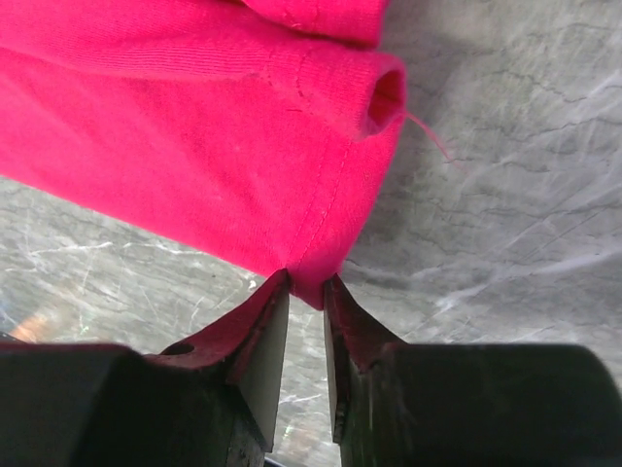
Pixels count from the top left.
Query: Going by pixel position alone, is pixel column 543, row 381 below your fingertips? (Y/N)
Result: Y.
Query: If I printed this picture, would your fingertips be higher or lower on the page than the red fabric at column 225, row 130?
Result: Lower.
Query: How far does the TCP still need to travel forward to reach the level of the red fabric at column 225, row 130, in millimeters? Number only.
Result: 22
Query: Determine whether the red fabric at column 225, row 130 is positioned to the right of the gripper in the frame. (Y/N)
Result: N.
